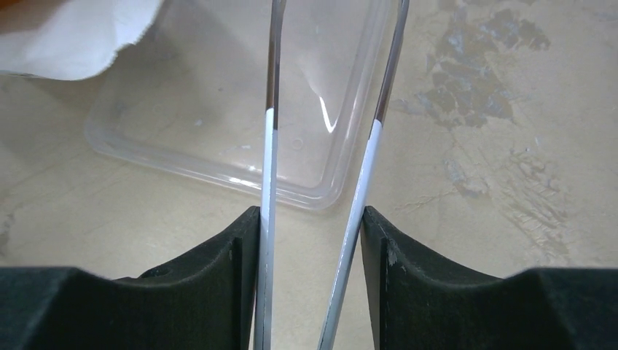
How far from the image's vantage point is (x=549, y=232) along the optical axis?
0.874 feet

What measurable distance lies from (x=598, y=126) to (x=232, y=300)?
1.156ft

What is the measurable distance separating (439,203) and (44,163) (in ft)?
1.24

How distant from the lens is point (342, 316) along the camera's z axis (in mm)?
261

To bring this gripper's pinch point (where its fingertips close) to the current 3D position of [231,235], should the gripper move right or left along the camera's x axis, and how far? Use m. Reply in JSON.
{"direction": "left", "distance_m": 0.026}

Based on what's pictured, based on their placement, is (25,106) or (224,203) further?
(25,106)

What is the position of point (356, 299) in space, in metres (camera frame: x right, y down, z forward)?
(0.035, 0.101, 0.264)

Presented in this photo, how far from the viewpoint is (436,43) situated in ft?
1.01

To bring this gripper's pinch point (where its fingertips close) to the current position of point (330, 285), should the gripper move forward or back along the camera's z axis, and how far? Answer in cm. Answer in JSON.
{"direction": "forward", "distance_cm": 11.8}

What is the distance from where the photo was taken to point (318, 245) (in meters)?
0.28

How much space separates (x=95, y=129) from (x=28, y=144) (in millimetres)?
70

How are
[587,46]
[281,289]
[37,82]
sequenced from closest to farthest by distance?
[281,289] < [587,46] < [37,82]

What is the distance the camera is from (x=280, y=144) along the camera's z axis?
0.971 feet

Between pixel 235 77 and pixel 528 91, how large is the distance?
0.28m

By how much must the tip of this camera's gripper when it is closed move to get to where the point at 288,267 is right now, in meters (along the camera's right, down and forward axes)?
(-0.021, 0.061, 0.123)

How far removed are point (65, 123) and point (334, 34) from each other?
0.939 ft

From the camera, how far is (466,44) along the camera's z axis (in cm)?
30.7

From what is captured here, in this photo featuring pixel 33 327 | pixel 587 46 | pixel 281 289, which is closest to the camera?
pixel 33 327

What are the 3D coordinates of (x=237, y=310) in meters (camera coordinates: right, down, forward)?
(-0.023, 0.040, 0.095)

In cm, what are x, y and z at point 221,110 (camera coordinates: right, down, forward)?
(-9.1, -6.7, 30.6)

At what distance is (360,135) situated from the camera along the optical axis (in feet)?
0.96

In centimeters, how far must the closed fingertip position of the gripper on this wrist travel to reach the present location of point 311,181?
13.8

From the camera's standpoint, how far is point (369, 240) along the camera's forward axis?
119mm

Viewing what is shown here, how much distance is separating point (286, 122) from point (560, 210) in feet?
0.84

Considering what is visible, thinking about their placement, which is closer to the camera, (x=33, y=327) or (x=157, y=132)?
(x=33, y=327)

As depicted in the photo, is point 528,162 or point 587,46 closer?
point 528,162

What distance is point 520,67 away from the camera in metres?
0.30
